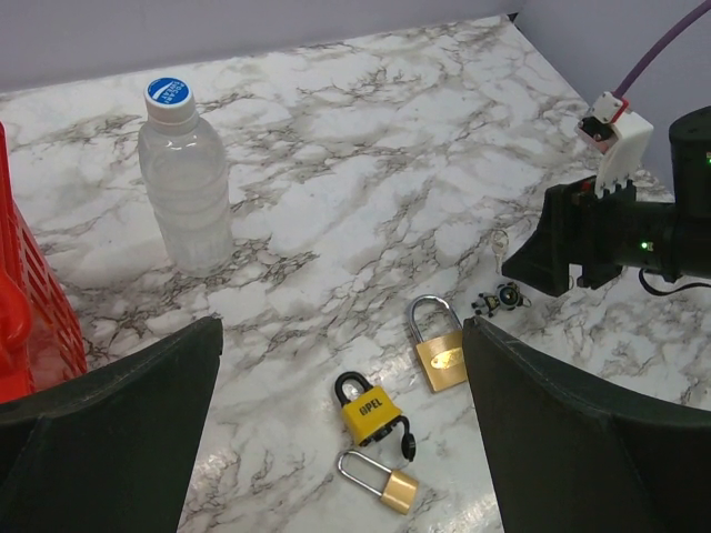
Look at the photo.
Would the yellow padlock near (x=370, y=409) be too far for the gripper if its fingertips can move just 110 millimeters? Yep
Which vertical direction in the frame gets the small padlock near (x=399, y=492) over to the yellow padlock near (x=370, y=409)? up
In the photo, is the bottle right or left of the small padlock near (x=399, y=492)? left
